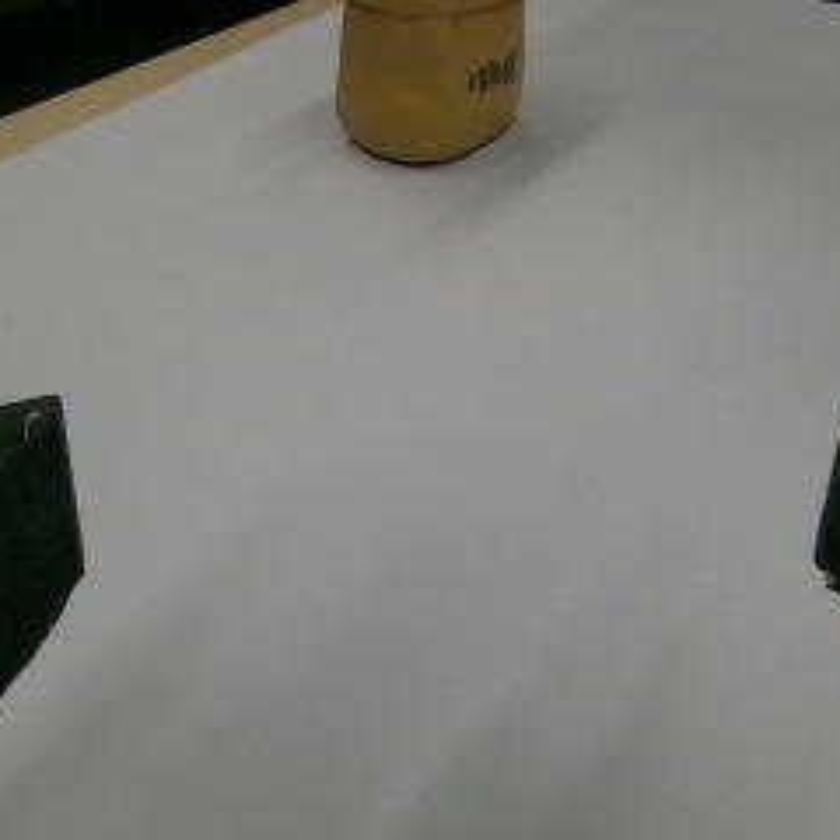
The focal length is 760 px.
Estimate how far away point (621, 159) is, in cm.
32.3
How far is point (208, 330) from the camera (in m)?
0.251
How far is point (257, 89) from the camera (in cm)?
39.3
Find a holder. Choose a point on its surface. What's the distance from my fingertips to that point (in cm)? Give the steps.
Where the fingertips would meet: at (460, 470), depth ≈ 11.4 cm
Holder: at (432, 82), depth ≈ 29.8 cm
Ahead = object depth − fingertip depth = 29.8 − 11.4 = 18.4 cm
Right of the fingertips ≈ 0.5 cm
Down from the fingertips ≈ -14.1 cm
Total distance = √(ahead² + right² + down²) = √(18.4² + 0.5² + (-14.1)²) = 23.2 cm
